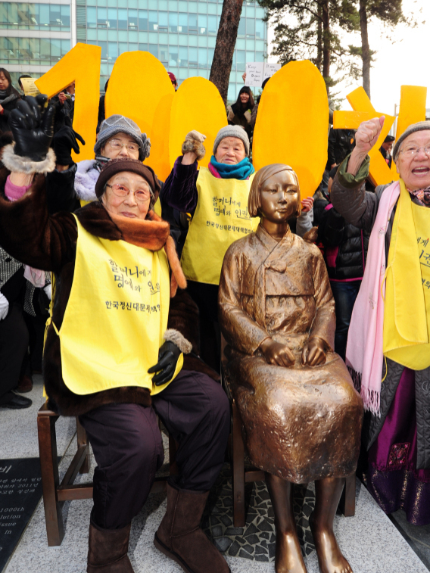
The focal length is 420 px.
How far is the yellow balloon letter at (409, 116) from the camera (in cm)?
264.3
